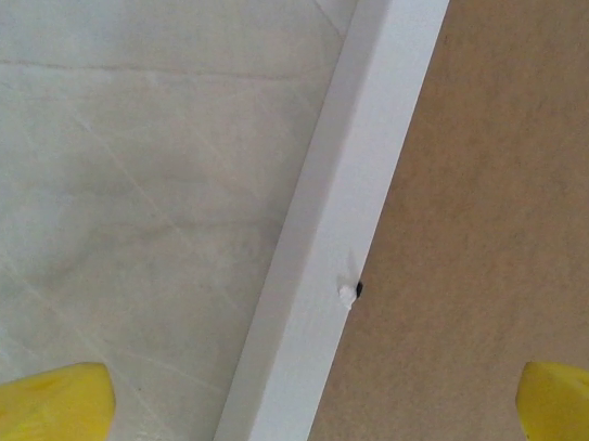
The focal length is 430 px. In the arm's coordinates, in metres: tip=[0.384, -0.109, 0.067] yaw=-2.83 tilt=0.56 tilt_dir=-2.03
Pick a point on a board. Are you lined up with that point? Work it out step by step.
Board: at (513, 203)
Going straight down, the gripper lands at: (277, 349)
Gap right in the picture ≈ 0.108 m
Gap up in the picture ≈ 0.038 m
Picture right, in the arm's axes = (cos(yaw), sin(yaw)) = (cos(-2.83), sin(-2.83)) = (-0.952, -0.307)
Picture up, in the arm's axes = (-sin(yaw), cos(yaw)) = (0.307, -0.952)
Move = gap right × picture right + gap up × picture up = 0.108 × (-0.952, -0.307) + 0.038 × (0.307, -0.952) = (-0.091, -0.069) m
New position = tip + move = (0.384, -0.109) + (-0.091, -0.069) = (0.293, -0.178) m
Length of the move = √((-0.091)² + (-0.069)²) = 0.114 m
Lined up (within 0.02 m)? 0.114 ≥ 0.02, so no
